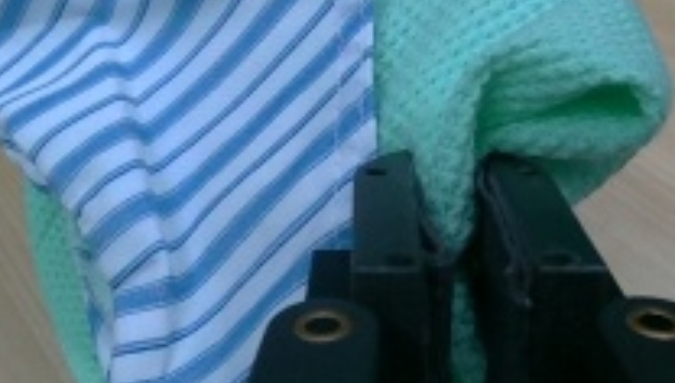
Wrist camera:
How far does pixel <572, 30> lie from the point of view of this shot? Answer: Looks like 9.6 centimetres.
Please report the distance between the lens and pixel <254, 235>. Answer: Roughly 13.1 centimetres from the viewpoint.
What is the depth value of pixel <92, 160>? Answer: Depth: 14.5 centimetres.
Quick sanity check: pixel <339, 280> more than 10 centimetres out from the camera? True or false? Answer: False.
